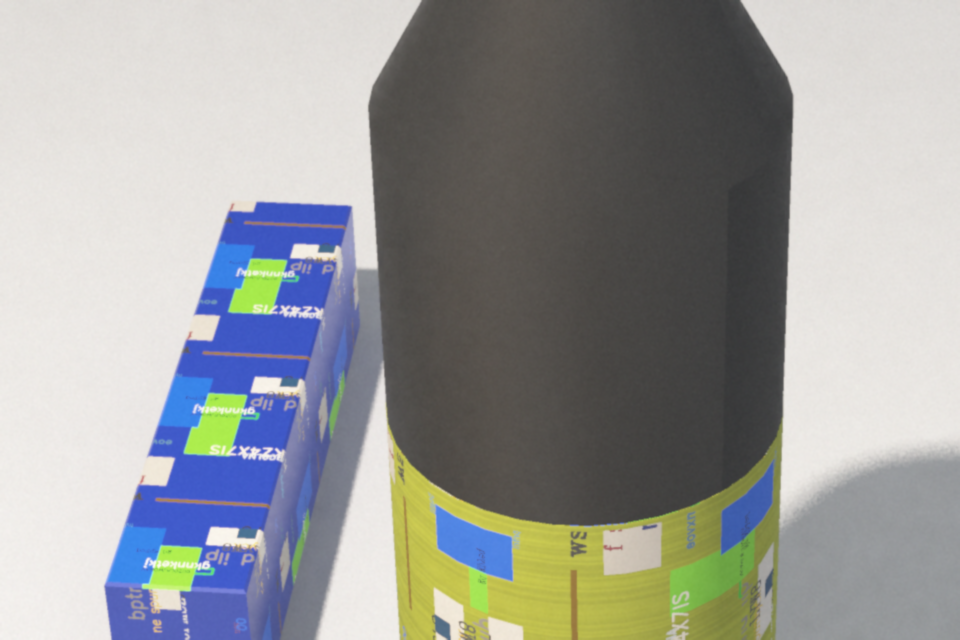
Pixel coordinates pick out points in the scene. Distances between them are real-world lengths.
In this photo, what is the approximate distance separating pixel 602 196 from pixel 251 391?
28.5 centimetres

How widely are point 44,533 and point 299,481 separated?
3.14 inches

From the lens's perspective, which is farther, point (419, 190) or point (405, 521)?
point (405, 521)

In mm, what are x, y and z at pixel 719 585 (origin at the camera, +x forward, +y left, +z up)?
(672, -52, -58)

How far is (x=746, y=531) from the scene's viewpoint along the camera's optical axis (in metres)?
0.671

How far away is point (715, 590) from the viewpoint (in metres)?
0.672

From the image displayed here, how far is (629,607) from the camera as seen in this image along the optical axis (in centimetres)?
66.3

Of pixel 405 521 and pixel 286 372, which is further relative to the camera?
pixel 286 372

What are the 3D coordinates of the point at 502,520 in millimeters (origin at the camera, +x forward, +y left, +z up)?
(654, -5, -42)

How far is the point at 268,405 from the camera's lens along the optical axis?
0.865m

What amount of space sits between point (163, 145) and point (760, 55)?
466mm

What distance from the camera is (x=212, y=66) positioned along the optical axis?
110.4 cm

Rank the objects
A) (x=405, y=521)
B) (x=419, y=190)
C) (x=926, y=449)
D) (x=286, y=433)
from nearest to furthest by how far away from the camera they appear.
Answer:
(x=419, y=190) < (x=405, y=521) < (x=286, y=433) < (x=926, y=449)

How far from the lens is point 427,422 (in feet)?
2.142

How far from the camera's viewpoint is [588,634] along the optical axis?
2.188 ft

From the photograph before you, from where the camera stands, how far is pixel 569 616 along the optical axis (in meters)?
0.664

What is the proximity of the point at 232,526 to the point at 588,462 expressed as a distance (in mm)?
205

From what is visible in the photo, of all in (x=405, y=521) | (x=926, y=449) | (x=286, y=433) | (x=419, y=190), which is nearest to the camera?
(x=419, y=190)

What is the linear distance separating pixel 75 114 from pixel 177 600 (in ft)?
1.040

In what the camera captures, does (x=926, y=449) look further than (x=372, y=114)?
Yes

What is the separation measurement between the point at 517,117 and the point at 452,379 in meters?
0.064

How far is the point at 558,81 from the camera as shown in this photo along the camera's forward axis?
0.600m

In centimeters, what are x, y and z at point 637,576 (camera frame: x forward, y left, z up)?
(65.9, -3.4, -5.5)
